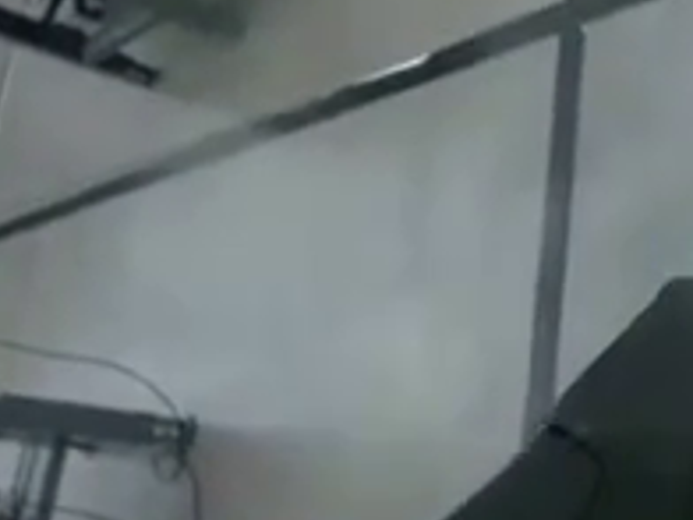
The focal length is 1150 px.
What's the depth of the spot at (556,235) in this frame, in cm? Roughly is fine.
202 cm
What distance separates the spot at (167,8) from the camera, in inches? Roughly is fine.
133 in
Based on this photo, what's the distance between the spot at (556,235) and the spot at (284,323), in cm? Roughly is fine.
91 cm
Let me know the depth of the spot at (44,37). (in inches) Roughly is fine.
146 in
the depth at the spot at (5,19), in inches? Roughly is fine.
144 in
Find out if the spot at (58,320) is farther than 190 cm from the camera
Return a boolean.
true
